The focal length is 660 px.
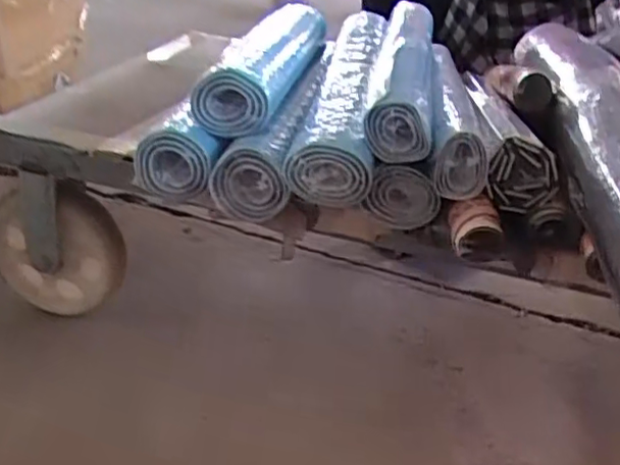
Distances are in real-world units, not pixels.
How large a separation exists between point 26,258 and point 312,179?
523 millimetres

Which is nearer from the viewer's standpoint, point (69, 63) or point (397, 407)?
point (397, 407)

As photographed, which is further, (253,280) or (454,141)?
(253,280)

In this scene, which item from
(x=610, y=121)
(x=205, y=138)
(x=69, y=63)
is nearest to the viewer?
(x=610, y=121)

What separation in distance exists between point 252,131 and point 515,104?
347mm

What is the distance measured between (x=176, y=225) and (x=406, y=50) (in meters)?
0.627

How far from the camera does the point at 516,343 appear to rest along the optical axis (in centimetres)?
106.4

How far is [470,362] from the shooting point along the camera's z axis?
1.010 metres

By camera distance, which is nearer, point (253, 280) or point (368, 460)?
point (368, 460)

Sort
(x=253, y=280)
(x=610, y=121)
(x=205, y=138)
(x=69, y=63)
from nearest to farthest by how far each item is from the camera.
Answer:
(x=610, y=121) → (x=205, y=138) → (x=69, y=63) → (x=253, y=280)

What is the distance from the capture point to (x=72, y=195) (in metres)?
0.877

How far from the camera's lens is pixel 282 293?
3.843 ft

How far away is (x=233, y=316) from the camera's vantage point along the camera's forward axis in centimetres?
119.0

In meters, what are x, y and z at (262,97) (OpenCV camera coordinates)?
(-0.049, -0.138, 0.677)

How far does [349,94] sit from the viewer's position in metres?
0.765

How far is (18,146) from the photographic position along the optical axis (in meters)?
0.807

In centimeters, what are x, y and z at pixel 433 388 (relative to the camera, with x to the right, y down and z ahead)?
(17.6, 22.1, 93.9)

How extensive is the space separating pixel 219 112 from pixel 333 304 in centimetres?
46.0

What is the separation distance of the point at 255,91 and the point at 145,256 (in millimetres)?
613

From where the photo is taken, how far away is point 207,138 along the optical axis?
702 millimetres

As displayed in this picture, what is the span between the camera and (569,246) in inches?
27.03

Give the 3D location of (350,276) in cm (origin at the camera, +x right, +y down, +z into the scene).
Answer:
(7.3, 8.0, 119.8)

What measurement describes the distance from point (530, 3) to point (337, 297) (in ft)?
2.456
